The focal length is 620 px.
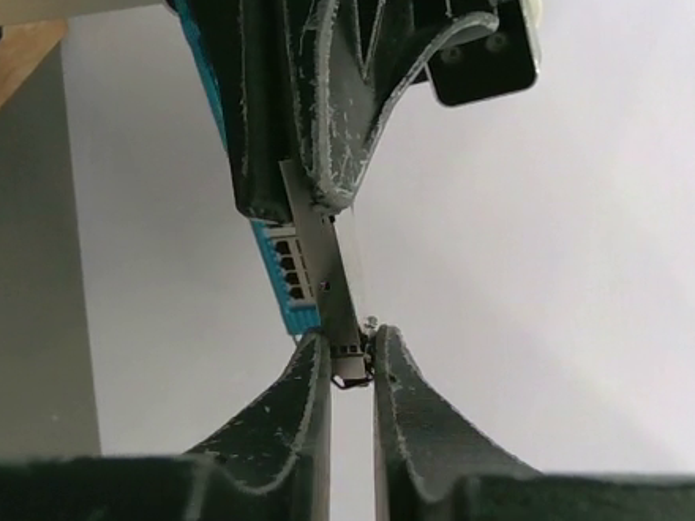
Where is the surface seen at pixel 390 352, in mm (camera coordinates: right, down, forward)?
(9, 19, 128)

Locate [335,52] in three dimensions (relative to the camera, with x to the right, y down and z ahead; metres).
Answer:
(-0.002, -0.041, 0.121)

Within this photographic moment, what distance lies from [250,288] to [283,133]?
0.596 meters

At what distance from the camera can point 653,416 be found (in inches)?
26.55

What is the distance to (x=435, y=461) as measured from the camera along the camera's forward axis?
77mm

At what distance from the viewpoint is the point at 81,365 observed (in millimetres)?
681

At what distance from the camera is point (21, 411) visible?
0.565 meters

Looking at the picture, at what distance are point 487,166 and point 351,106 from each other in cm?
57.8

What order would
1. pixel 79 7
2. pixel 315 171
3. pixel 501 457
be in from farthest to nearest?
pixel 79 7 → pixel 315 171 → pixel 501 457

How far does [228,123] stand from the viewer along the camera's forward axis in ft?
0.382

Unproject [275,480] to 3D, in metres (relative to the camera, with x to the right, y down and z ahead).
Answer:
(-0.007, 0.023, 0.064)

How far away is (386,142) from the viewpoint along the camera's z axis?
68.4cm

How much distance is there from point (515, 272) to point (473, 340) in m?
0.089

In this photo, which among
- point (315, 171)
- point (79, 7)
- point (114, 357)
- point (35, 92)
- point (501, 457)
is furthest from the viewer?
point (114, 357)

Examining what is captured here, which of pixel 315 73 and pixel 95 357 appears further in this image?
pixel 95 357

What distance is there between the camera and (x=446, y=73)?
24.3 cm

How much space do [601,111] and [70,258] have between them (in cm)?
60.2

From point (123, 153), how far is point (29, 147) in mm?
105

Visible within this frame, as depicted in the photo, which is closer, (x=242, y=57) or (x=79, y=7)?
(x=242, y=57)

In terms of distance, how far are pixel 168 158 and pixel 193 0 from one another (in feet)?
2.002

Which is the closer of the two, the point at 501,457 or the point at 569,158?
the point at 501,457

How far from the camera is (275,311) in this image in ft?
2.291

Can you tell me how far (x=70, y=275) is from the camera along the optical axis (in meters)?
0.679
